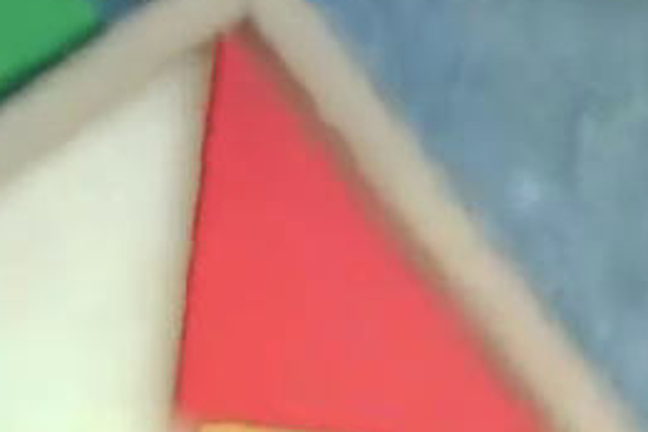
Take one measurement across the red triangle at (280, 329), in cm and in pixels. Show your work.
Physical size ≈ 4.6 cm
Edge pixels: (179, 407), (398, 241)
Size in the image = √((398 − 179)² + (407 − 241)²) = 275 px
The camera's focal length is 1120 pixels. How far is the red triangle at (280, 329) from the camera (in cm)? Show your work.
Distance = focal length × physical size ÷ size in the image = 1120 × 4.6 ÷ 275 = 18.7 cm
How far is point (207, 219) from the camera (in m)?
0.186
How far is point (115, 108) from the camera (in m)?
0.188
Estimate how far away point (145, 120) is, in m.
0.191
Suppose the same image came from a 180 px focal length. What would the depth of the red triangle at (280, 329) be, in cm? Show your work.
Distance = focal length × physical size ÷ size in the image = 180 × 4.6 ÷ 275 = 3.0 cm
